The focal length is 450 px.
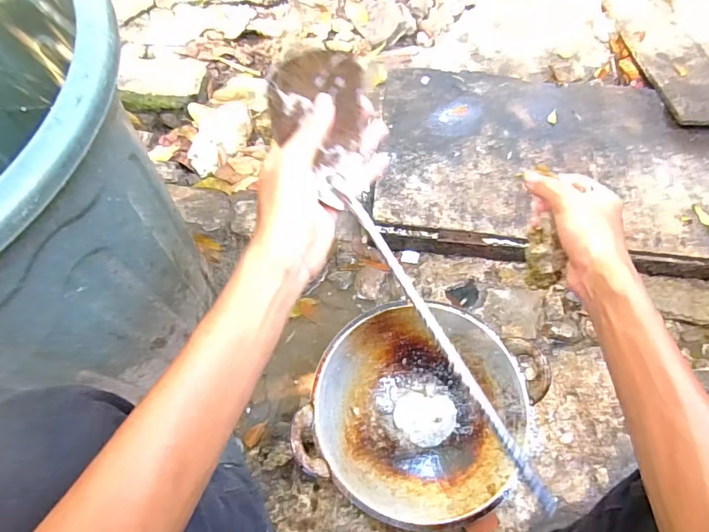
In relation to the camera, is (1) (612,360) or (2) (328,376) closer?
(1) (612,360)

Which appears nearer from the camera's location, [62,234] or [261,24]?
[62,234]

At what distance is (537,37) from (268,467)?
1.239 meters

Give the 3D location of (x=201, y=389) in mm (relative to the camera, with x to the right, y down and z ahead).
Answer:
(-85, 69, 256)

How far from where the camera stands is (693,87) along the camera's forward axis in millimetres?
985

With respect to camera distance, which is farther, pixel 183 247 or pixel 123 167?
pixel 183 247

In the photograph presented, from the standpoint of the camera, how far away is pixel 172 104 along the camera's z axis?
3.564 feet

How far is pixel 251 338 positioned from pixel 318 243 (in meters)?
0.087

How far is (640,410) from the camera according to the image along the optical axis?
30.3 centimetres

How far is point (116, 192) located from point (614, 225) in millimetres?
451

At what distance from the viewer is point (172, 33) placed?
1198mm

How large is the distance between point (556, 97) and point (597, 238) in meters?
0.807

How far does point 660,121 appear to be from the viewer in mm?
960

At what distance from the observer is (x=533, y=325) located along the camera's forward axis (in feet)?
2.619

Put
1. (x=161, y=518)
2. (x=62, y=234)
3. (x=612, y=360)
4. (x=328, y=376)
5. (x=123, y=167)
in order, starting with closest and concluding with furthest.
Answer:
(x=161, y=518) → (x=612, y=360) → (x=62, y=234) → (x=123, y=167) → (x=328, y=376)

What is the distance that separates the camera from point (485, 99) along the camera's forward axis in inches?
39.36

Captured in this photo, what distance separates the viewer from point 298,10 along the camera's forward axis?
1.268 meters

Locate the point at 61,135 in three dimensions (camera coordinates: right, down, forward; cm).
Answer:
(-19.9, -8.9, 31.7)

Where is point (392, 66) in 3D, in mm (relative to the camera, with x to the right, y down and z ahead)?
(102, -515, 1151)

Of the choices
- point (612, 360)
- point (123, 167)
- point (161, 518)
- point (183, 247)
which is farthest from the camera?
point (183, 247)

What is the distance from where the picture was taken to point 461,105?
99.0cm

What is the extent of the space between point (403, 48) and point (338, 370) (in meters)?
0.924

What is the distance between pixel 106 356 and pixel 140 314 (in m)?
0.057
